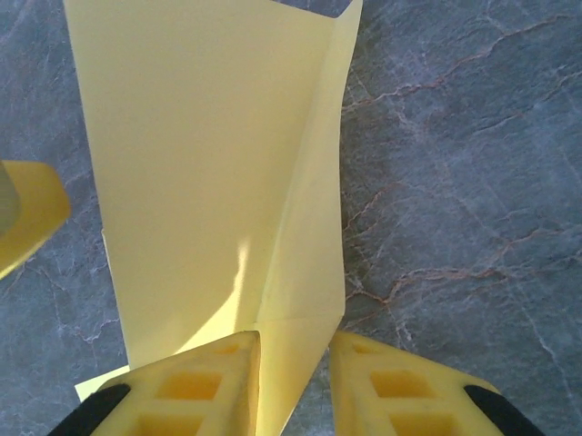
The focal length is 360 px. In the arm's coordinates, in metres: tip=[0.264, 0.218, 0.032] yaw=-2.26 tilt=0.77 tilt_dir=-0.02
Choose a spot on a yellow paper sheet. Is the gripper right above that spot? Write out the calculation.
Yellow paper sheet: pixel (211, 97)
Spot straight below the gripper: (323, 337)
Error right in the picture ≈ -0.044 m
Error up in the picture ≈ 0.085 m
Picture right, in the arm's axes = (cos(yaw), sin(yaw)) = (cos(-2.26), sin(-2.26)) = (-0.636, -0.772)
Picture up, in the arm's axes = (-sin(yaw), cos(yaw)) = (0.772, -0.636)
Move = error right × picture right + error up × picture up = -0.044 × (-0.636, -0.772) + 0.085 × (0.772, -0.636) = (0.094, -0.020) m
Target = tip + move = (0.264, 0.218) + (0.094, -0.020) = (0.358, 0.198) m
Distance to move = √(0.094² + (-0.020)²) = 0.096 m
Lined up (within 0.02 m)? 0.096 ≥ 0.02, so no
